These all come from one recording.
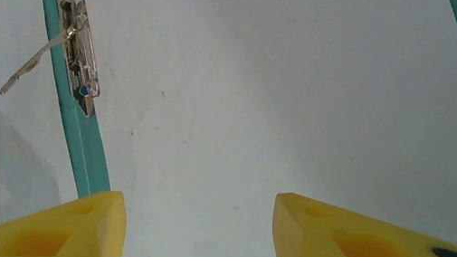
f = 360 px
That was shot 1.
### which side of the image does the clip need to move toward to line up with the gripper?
right

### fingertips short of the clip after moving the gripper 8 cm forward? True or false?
true

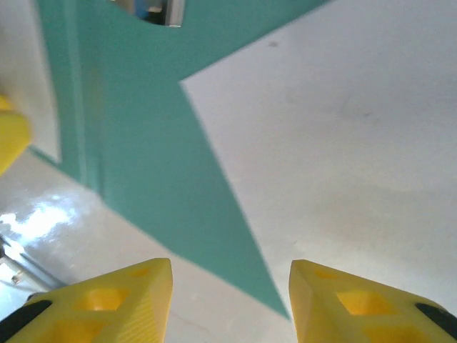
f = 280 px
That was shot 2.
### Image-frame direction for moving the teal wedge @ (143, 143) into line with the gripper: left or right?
right

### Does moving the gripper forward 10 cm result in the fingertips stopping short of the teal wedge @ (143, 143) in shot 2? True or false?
false

